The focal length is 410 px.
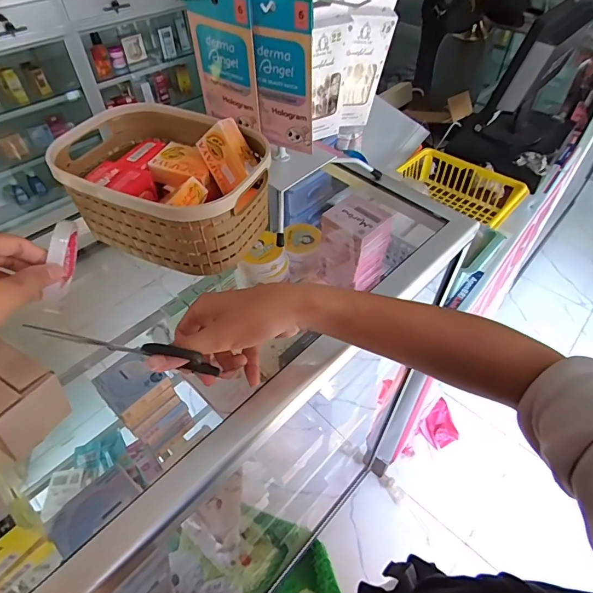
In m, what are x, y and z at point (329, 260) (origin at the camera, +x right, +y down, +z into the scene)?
(0.053, -0.057, 0.640)

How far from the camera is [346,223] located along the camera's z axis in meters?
0.581

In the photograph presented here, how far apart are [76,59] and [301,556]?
1789mm

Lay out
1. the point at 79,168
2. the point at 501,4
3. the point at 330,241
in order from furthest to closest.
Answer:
the point at 501,4, the point at 330,241, the point at 79,168

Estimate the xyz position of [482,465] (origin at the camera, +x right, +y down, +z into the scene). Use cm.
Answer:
(59.5, 53.9, 129.1)

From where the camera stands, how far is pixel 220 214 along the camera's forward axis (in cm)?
38.7

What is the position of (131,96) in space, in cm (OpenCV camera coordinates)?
(-72.1, -87.9, 178.1)

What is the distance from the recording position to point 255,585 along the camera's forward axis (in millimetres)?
1084

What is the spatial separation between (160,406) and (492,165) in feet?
2.857

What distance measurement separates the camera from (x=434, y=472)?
1.300m

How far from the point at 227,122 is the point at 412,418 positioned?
93.0 cm

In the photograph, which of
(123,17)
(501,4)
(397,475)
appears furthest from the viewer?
(123,17)

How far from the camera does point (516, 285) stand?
5.767ft

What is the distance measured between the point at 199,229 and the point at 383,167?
2.367ft

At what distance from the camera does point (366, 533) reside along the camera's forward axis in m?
1.191

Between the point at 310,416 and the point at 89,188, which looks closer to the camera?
the point at 89,188

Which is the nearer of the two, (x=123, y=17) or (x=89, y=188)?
(x=89, y=188)

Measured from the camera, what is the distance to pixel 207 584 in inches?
42.36

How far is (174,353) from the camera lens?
0.965 ft

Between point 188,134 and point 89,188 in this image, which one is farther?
point 188,134

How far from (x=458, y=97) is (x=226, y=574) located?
1.379m

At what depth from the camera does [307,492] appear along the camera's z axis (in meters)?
1.174

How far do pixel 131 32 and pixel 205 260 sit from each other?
1.661m
